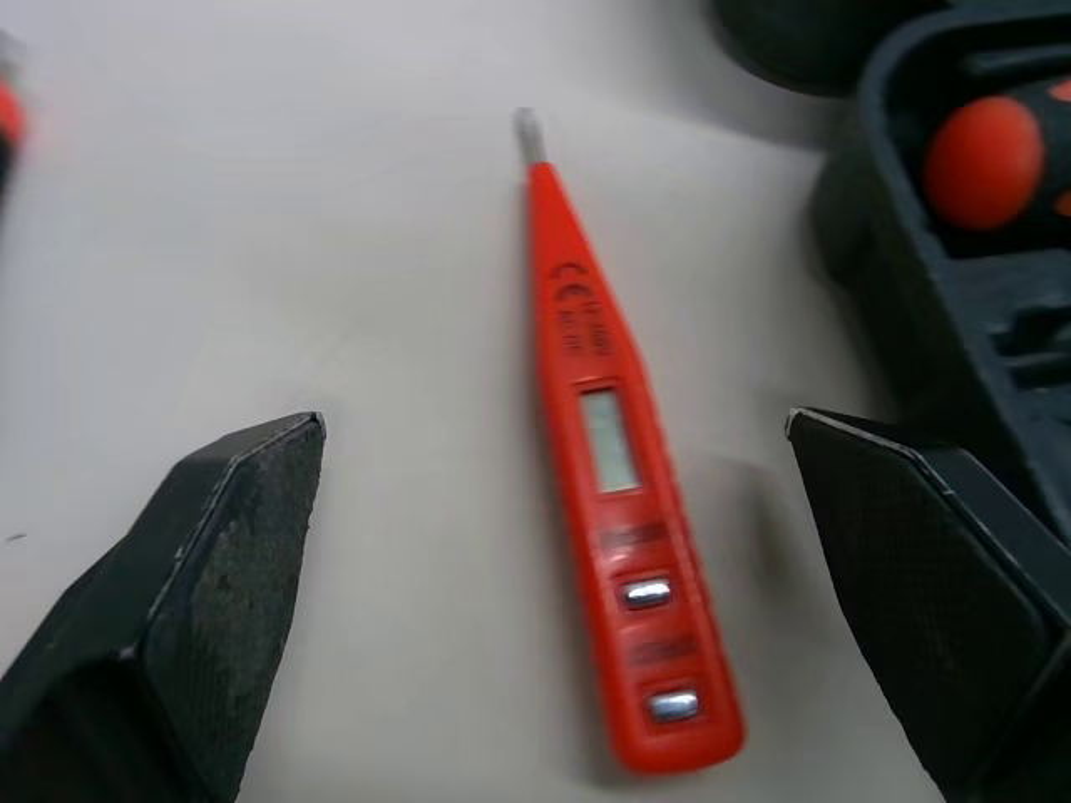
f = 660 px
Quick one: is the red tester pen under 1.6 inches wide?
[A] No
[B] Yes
[B] Yes
